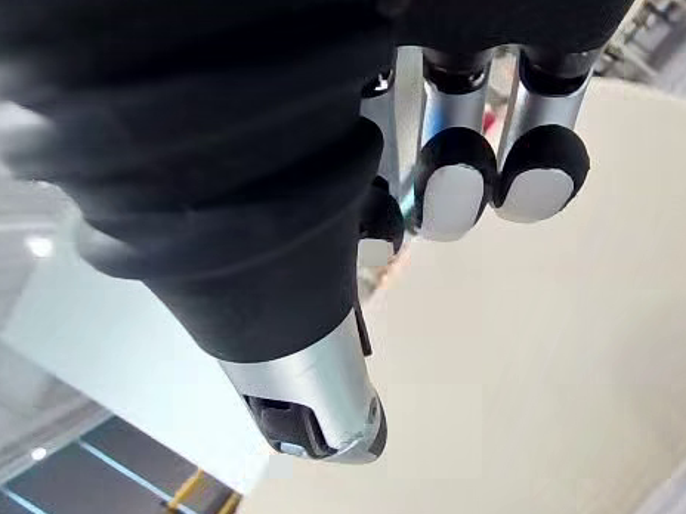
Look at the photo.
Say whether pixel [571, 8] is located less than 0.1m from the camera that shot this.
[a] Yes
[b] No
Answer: [a] Yes
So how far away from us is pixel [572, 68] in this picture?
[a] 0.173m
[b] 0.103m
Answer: [b] 0.103m
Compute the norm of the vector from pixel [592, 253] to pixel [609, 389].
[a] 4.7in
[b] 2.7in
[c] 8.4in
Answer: [b] 2.7in
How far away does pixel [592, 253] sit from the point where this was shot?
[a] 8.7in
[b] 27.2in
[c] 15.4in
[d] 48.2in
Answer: [a] 8.7in
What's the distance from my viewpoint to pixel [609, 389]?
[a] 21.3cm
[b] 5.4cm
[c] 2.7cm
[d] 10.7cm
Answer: [a] 21.3cm
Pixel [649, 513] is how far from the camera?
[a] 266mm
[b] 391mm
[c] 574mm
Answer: [a] 266mm
